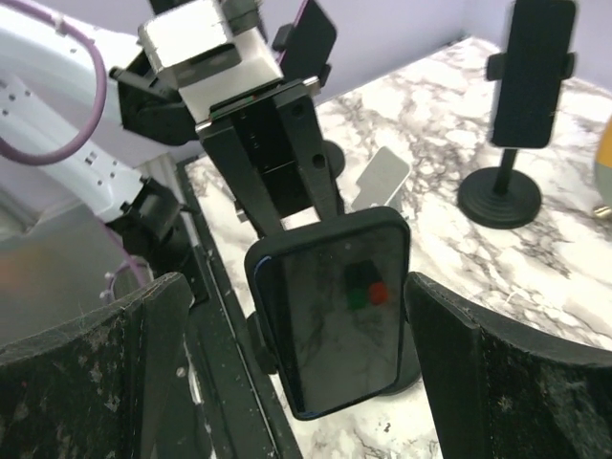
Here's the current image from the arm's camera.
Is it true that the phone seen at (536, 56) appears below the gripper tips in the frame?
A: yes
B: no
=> B
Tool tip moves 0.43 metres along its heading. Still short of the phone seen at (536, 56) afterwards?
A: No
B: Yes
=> A
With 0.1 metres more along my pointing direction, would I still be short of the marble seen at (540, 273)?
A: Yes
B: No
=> A
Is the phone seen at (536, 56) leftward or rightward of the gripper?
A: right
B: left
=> A
